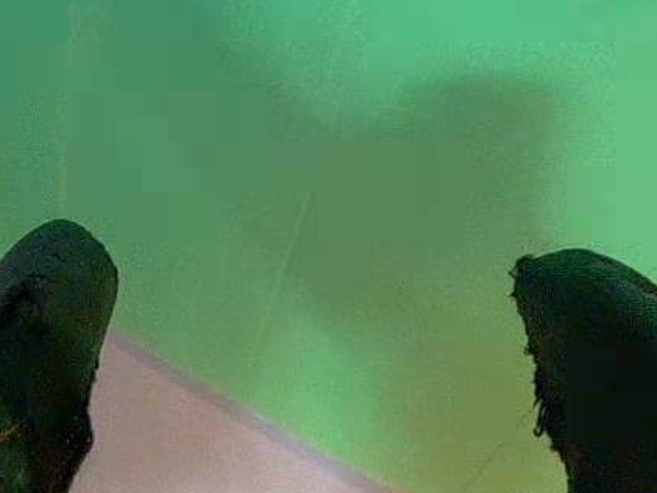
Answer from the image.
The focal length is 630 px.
The point at (275, 487) is more remote from the camera than the point at (623, 175) by 18 cm.
The point at (180, 28) is more remote from the camera than the point at (415, 33) by 3 cm.
The point at (170, 381) is more remote from the camera than the point at (450, 108) by 15 cm.
The z-distance from the camera to the point at (197, 103) is 24 cm.
The segment joining the point at (623, 175) and the point at (275, 487) has a length of 27 cm.
